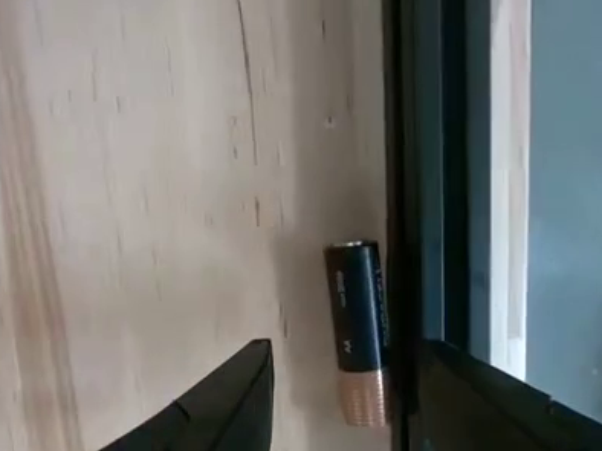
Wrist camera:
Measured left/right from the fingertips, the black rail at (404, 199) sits 1.5 cm right.
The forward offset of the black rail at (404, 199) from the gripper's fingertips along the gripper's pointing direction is 3.6 cm.
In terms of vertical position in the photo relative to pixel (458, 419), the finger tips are further up.
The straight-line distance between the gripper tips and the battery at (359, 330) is 2.0 cm.
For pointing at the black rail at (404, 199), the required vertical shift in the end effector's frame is up.
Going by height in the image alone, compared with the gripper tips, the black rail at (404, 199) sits higher.
